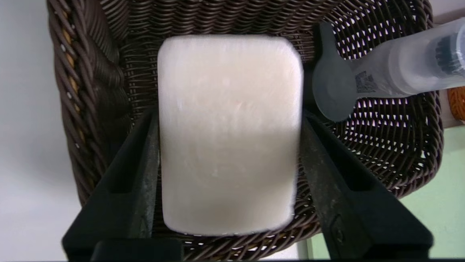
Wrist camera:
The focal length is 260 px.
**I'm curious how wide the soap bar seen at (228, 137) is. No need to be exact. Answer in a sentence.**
That'd be about 3 inches.

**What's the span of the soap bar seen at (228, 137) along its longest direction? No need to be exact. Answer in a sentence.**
I'd guess 4 inches.

